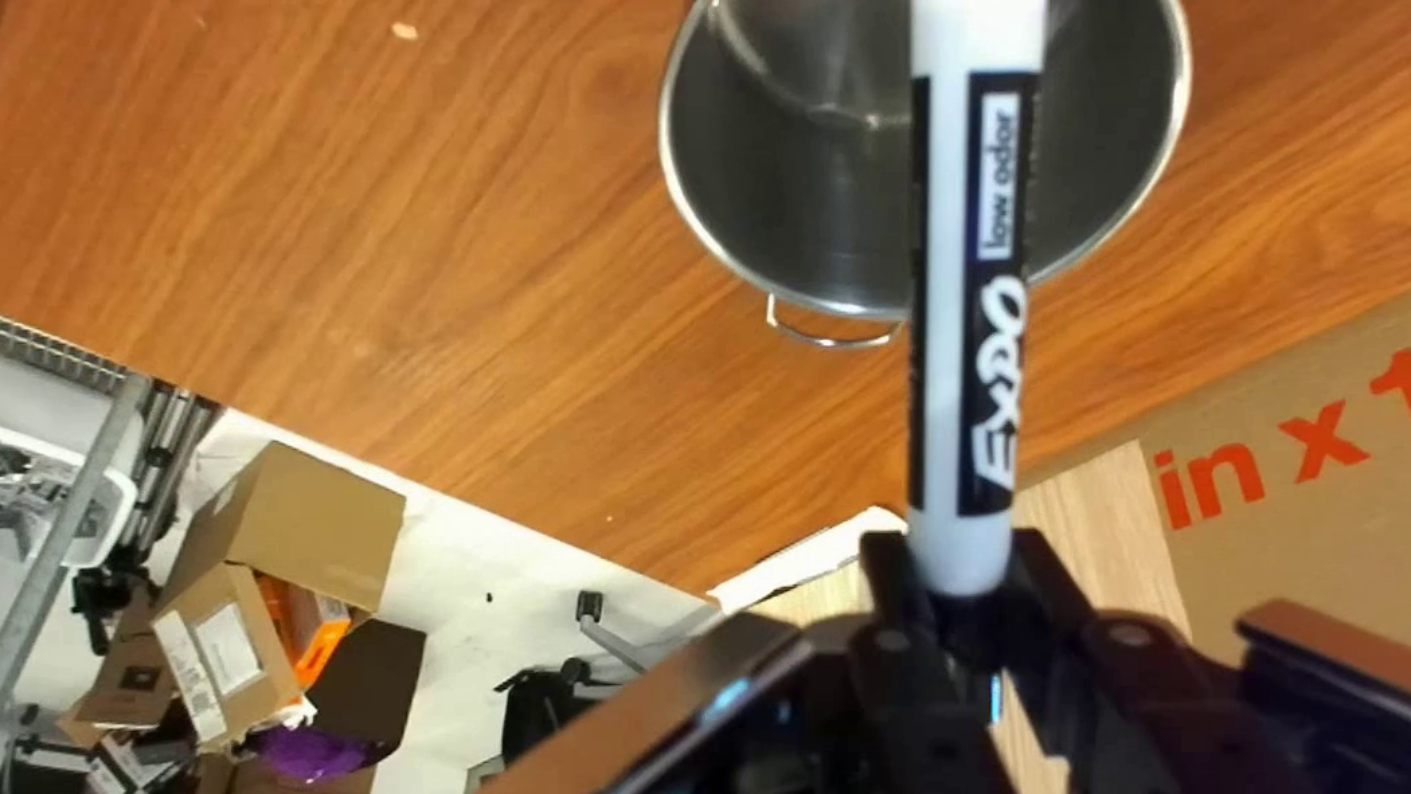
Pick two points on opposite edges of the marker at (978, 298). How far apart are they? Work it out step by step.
True size ≈ 1.6 cm
Edge pixels: (912, 298), (1027, 299)
Apparent size = √((1027 − 912)² + (299 − 298)²) = 115 px
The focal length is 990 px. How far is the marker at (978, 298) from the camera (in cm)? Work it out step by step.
Distance = focal length × true size ÷ apparent size = 990 × 1.6 ÷ 115 = 13.8 cm
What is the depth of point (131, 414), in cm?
133.0
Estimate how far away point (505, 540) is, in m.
1.899
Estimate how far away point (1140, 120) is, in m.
0.187
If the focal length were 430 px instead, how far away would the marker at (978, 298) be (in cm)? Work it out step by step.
Distance = focal length × true size ÷ apparent size = 430 × 1.6 ÷ 115 = 6.0 cm
